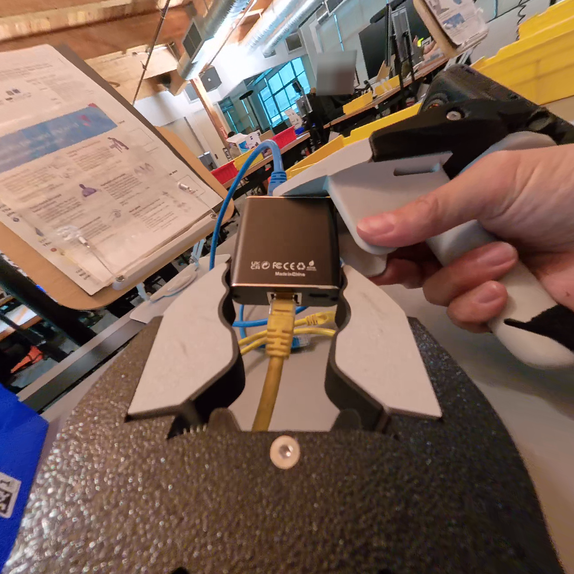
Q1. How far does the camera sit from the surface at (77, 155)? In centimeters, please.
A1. 40.0

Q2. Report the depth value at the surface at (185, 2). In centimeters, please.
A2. 443.3

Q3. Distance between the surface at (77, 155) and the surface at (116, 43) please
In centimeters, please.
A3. 595.2

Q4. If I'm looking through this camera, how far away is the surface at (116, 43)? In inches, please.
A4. 161.1

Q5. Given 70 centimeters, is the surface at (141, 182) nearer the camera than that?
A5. yes

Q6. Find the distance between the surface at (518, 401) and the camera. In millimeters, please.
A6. 136

